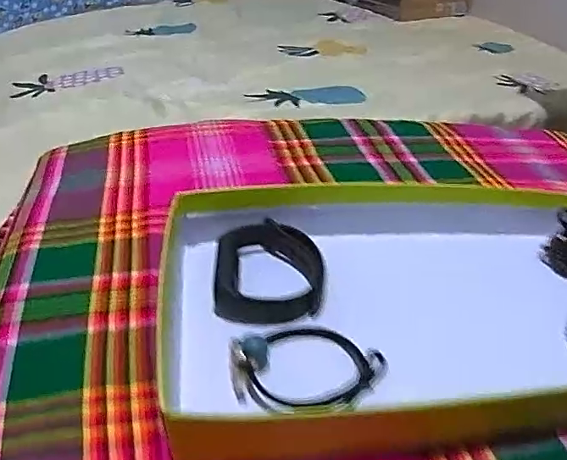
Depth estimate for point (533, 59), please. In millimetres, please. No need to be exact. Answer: The z-distance from the camera to point (533, 59) is 1149 millimeters.
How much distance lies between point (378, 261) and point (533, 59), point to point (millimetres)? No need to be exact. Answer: As the crow flies, point (378, 261) to point (533, 59) is 1127 millimeters.
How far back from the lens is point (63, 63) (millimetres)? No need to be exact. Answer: Relative to the camera, point (63, 63) sits at a depth of 934 millimeters.
